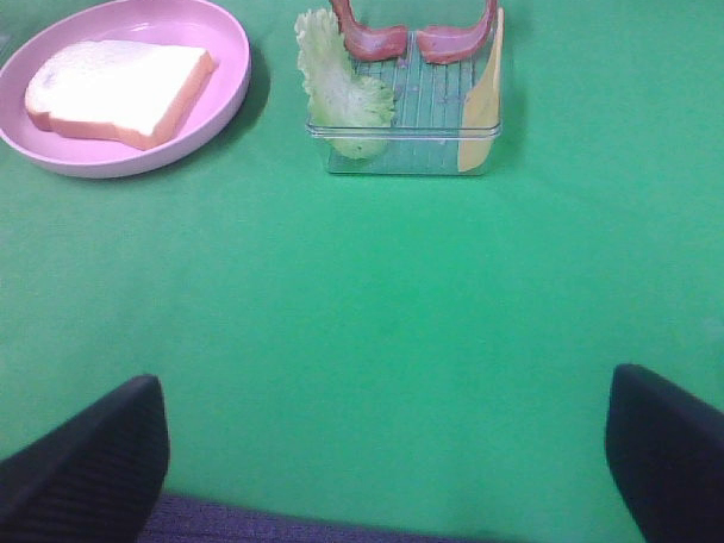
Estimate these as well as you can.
Q: In the wrist-mounted camera's picture, how far above or below the tool's aim does the bread slice appear? Roughly is fine. Use a full sentence.
A: In the gripper's frame, the bread slice sits relative to its pointing line, up or down, at 1 inch up.
Q: how far do the fingers have to go forward to get to the bread slice
Roughly is fine. Use a full sentence.
A: The remaining forward travel before the fingers are even with the bread slice is 15 inches.
Q: Can you see if the bread slice is left of the fingertips? Yes or no?
A: Yes
